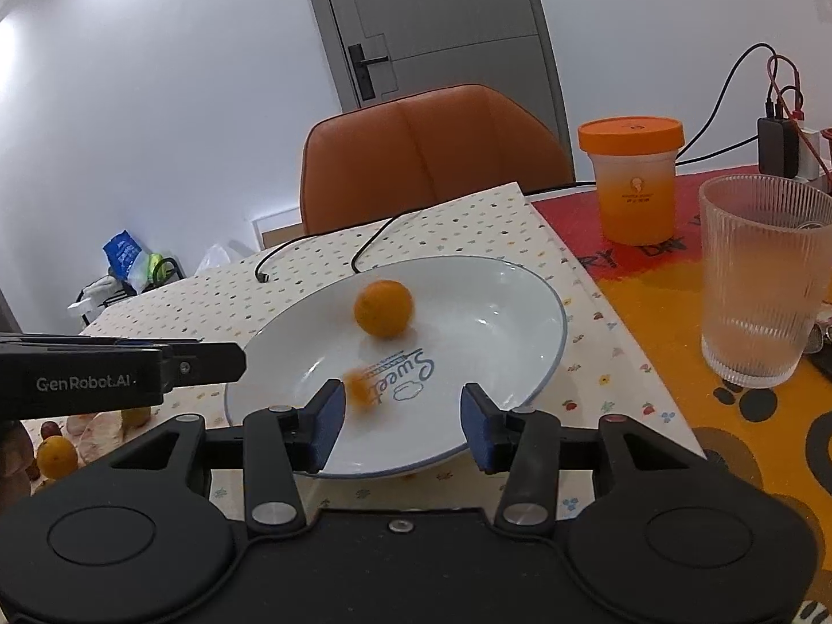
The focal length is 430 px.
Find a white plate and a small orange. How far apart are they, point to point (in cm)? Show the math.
White plate: pixel (489, 322), depth ≈ 27.9 cm
Small orange: pixel (383, 309), depth ≈ 29.8 cm
Difference in the image plane ≈ 7.1 cm
Depth difference = 29.8 − 27.9 = 1.9 cm
Distance = √(difference in the image plane² + depth difference²) = √(7.1² + 1.9²) = 7.3 cm
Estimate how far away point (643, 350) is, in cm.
23.4
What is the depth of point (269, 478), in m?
0.07
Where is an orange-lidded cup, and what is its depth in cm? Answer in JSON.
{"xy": [632, 151], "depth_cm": 30.2}
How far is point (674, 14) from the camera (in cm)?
65.1
